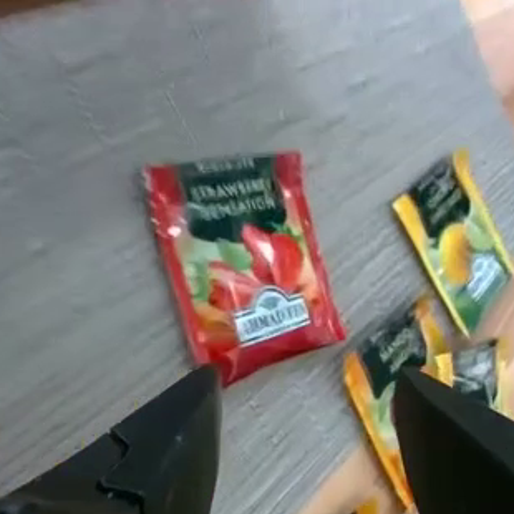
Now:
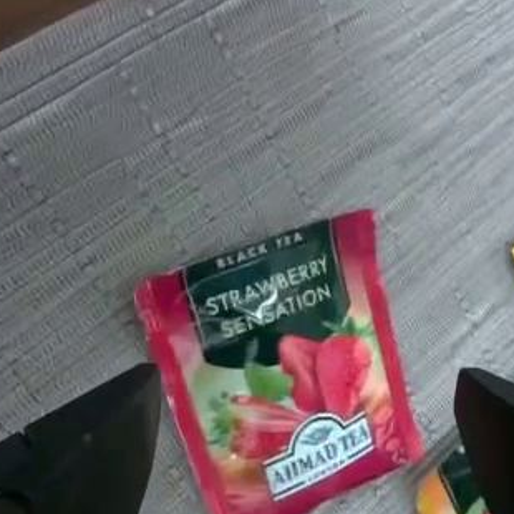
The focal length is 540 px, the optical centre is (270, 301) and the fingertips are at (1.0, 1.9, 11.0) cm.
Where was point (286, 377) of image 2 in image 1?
[247, 255]
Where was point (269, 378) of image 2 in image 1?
[235, 254]
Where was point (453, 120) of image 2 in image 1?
[346, 113]
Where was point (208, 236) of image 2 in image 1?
[191, 149]
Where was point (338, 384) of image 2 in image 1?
[283, 268]
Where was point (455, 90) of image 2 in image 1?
[345, 95]
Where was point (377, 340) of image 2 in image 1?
[306, 245]
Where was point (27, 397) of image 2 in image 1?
[68, 236]
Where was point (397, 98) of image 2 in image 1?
[309, 92]
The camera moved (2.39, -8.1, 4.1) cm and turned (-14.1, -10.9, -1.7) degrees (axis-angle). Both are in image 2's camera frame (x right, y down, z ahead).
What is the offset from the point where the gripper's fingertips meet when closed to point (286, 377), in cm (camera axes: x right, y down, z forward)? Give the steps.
Match in image 1: (247, 255)
Lens distortion: small
Without the rotation = (247, 255) rotated by (14.1, 10.9, 1.7) degrees = (356, 115)
Parallax in y = 115 - 377 = -262 px
Pixels from centre = 115 - 301 = -186 px
Depth = (focal length * move down - pixels from centre * move ahead) / parallax = (540 * (-8.1) - (-186) * 4.1) / (-262) = (-4374 - (-762.6)) / (-262) = -3611.4 / (-262) = 13.8 cm
Right of the camera = (x - centre x) * depth / focal length = (286 - 270) * 13.8 / 540 = 0.4 cm
Down from the camera = (y - centre y) * depth / focal length = (377 - 301) * 13.8 / 540 = 1.9 cm
Offset = (right, down, depth) - fingertips = (0.4, 1.9, 13.8) - (1.0, 1.9, 11.0) = (-0.6, 0.0, 2.8) cm
Would closing now pinch that exact spot? no
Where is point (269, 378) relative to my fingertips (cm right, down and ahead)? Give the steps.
Match in image 1: (235, 254)
Lens distortion: small
Without the rotation = (235, 254) rotated by (14.1, 10.9, 1.7) degrees = (343, 114)
Parallax in y = 114 - 378 = -264 px
Pixels from centre = 114 - 301 = -187 px
Depth = (focal length * move down - pixels from centre * move ahead) / parallax = (540 * (-8.1) - (-187) * 4.1) / (-264) = (-4374 - (-766.7)) / (-264) = -3607.3 / (-264) = 13.7 cm
Right of the camera = (x - centre x) * depth / focal length = (269 - 270) * 13.7 / 540 = 0.0 cm
Down from the camera = (y - centre y) * depth / focal length = (378 - 301) * 13.7 / 540 = 2.0 cm
Offset = (right, down, depth) - fingertips = (0.0, 2.0, 13.7) - (1.0, 1.9, 11.0) = (-1.0, 0.1, 2.7) cm
Would closing now pinch that exact spot? no
